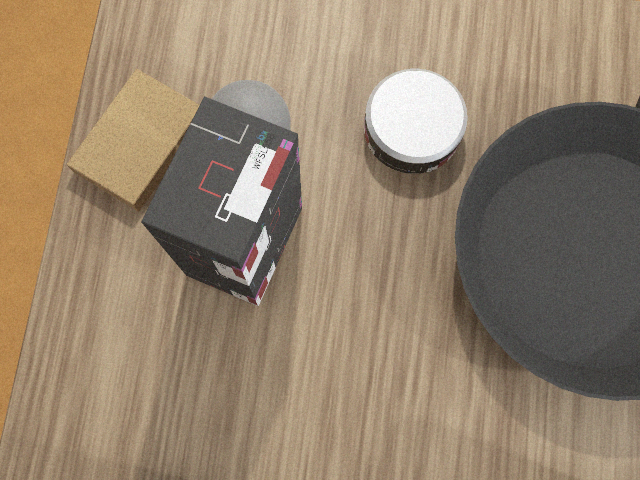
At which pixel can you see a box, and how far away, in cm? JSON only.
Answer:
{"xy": [134, 140], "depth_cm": 62.9}

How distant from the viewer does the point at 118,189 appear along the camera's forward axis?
0.618 m

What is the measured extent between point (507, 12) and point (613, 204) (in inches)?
7.86

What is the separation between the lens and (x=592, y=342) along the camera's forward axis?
607mm

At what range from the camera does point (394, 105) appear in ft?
2.044

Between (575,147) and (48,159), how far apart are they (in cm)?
125.2

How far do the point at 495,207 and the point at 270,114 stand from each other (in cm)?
20.5

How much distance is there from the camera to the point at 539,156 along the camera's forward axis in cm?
64.4

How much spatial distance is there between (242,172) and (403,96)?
21.2cm

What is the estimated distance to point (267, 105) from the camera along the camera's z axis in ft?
1.933

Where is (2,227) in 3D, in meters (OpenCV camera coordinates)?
(-0.663, -0.026, 1.566)

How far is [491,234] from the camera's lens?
0.629 meters

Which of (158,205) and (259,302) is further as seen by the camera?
(259,302)

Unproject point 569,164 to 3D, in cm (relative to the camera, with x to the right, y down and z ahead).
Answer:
(21.4, -6.5, 64.4)

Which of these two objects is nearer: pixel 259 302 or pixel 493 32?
pixel 259 302

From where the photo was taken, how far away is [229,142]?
0.472 meters

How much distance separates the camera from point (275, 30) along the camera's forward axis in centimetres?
67.8
